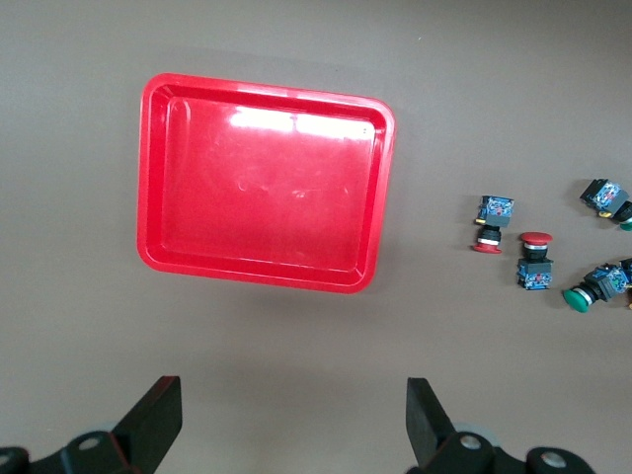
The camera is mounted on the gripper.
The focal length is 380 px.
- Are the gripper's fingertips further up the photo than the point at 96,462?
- Yes.
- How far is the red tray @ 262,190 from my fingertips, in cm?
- The fingertips are 40.4 cm from the red tray @ 262,190.
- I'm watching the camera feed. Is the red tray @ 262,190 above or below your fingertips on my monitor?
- The red tray @ 262,190 appears above the fingertips in the image.
